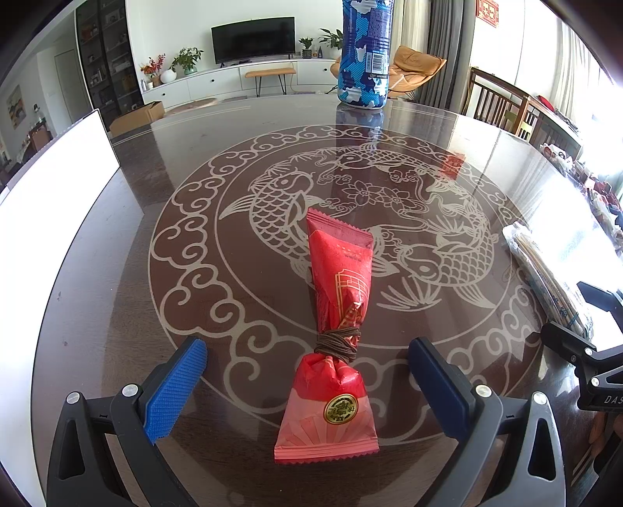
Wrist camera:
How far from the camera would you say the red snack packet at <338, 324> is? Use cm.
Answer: 11 cm.
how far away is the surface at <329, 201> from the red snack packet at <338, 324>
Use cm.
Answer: Around 12 cm, point to point.
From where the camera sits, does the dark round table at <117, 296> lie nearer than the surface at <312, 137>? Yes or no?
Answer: Yes
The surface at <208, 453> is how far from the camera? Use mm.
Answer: Depth: 90 mm.
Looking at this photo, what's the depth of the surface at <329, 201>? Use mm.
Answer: About 195 mm.
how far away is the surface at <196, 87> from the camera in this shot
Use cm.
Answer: 197 cm or so.
